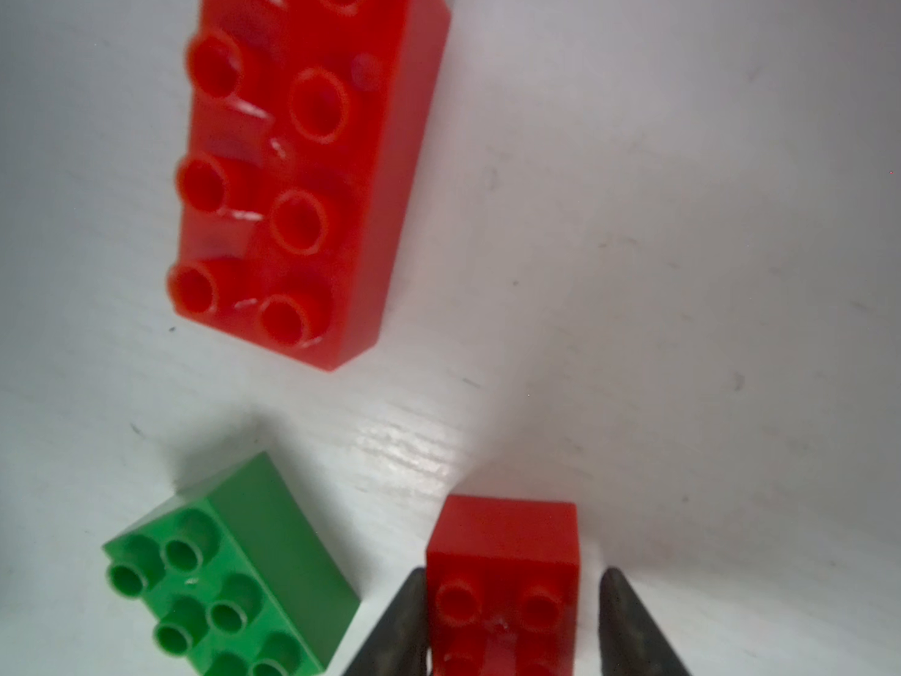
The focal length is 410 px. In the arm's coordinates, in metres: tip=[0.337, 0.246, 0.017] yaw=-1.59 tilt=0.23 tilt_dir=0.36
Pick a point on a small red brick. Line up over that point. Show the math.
Small red brick: pixel (503, 532)
Going straight down, the gripper lands at: (511, 591)
Offset right in the image ≈ -0.001 m
Offset up in the image ≈ 0.017 m
Image right, in the arm's axes = (cos(yaw), sin(yaw)) = (cos(-1.59), sin(-1.59)) = (-0.019, -1.000)
Image up, in the arm's axes = (-sin(yaw), cos(yaw)) = (1.000, -0.019)
Move = offset right * image right + offset up * image up = -0.001 * (-0.019, -1.000) + 0.017 * (1.000, -0.019) = (0.017, 0.001) m
New position = tip + move = (0.337, 0.246) + (0.017, 0.001) = (0.354, 0.247) m
Length of the move = sqrt(0.017^2 + 0.001^2) = 0.017 m
Lined up to begin with (within 0.02 m)? 0.017 < 0.02, so yes
